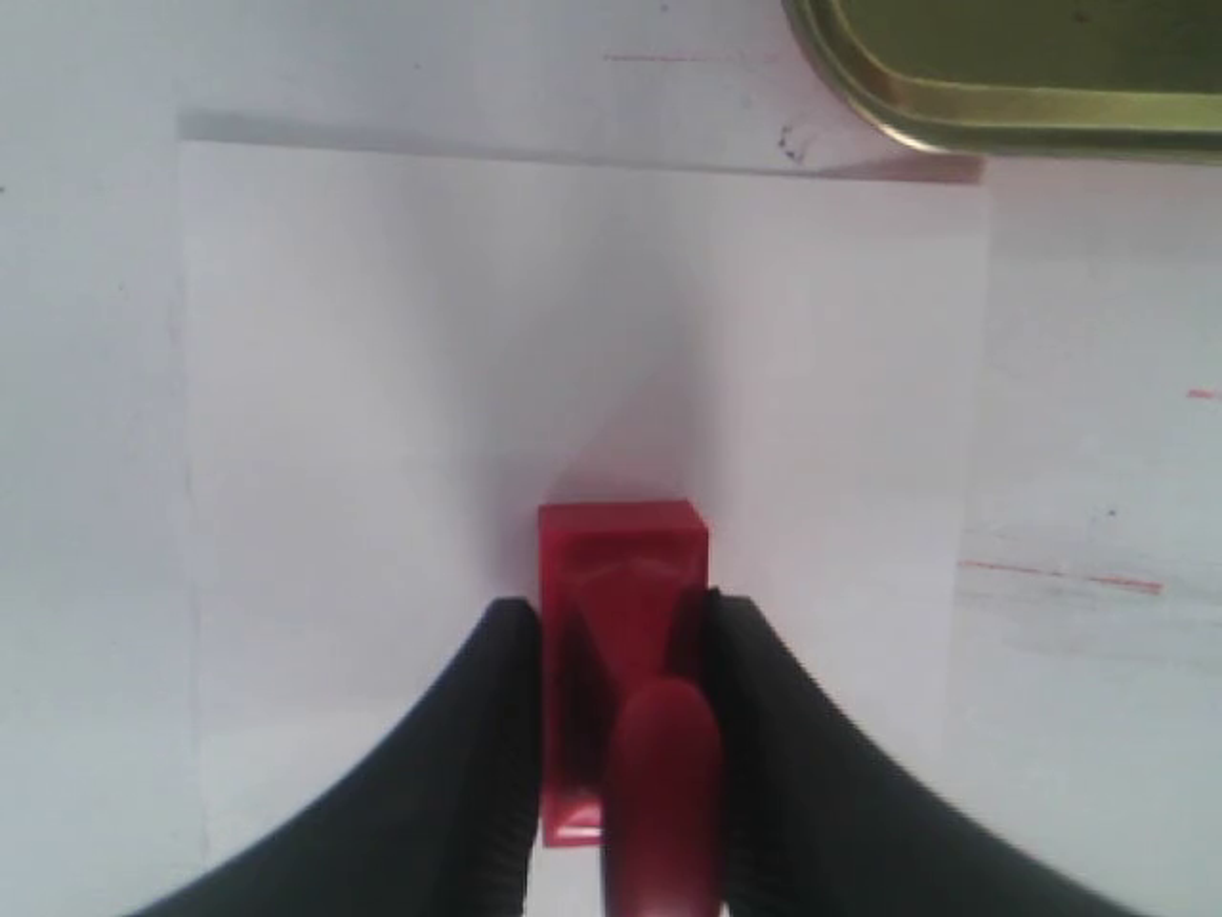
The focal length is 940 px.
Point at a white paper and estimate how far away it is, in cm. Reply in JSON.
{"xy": [440, 344], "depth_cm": 12.6}
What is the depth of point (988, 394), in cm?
13.6
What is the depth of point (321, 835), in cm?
6.8
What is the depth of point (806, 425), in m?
0.134
